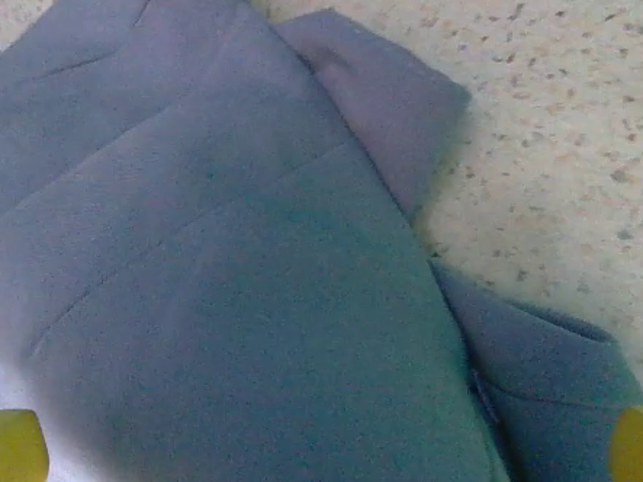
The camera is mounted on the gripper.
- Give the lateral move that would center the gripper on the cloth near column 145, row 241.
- 4.1 cm left, roughly.
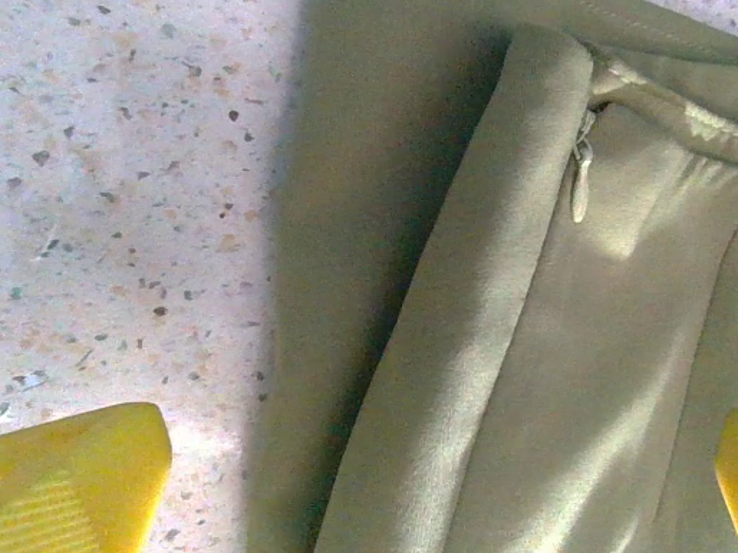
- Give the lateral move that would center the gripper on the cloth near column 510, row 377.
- 1.6 cm right, roughly.
